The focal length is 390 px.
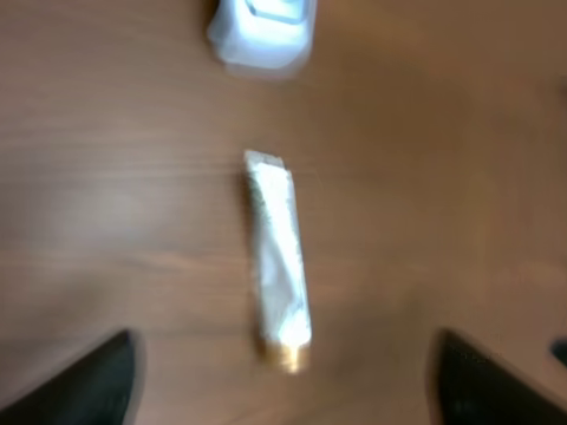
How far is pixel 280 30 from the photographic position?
0.394 m

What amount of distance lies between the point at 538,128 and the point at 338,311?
2.069 feet

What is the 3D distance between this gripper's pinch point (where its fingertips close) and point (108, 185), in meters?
0.309

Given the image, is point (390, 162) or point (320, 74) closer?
point (320, 74)

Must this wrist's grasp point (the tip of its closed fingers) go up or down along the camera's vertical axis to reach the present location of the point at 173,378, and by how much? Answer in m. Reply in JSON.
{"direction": "down", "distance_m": 0.127}

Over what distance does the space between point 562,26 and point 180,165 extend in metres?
0.650

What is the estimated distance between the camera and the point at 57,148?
333 mm

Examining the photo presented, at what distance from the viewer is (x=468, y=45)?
0.664 m

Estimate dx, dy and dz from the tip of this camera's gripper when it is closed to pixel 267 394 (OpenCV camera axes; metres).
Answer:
(-0.016, 0.168, 0.326)

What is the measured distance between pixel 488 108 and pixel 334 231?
0.435 metres

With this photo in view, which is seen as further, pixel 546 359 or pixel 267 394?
pixel 546 359

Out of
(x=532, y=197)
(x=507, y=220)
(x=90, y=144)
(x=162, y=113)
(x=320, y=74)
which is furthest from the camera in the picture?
(x=532, y=197)

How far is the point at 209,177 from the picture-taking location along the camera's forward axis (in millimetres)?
406

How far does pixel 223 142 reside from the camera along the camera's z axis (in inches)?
16.45

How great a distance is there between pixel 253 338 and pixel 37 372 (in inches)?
7.92

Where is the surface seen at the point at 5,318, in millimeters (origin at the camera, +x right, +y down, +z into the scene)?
(-225, 85, 303)

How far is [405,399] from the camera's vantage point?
21.00 inches

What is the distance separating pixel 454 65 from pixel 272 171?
1.483 feet

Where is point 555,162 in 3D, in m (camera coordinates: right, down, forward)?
(0.587, -0.108, 0.827)

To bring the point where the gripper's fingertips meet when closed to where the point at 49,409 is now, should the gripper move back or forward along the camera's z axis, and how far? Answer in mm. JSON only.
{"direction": "back", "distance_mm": 34}

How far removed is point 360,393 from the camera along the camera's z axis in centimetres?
49.2

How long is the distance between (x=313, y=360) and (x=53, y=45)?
1.389 feet

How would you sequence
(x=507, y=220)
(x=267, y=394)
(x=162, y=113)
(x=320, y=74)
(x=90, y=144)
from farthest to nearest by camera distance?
1. (x=507, y=220)
2. (x=320, y=74)
3. (x=267, y=394)
4. (x=162, y=113)
5. (x=90, y=144)

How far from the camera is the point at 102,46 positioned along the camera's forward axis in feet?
1.179

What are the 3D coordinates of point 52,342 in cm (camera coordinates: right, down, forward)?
(-19.5, 11.1, 31.9)

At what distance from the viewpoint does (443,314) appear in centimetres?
59.0
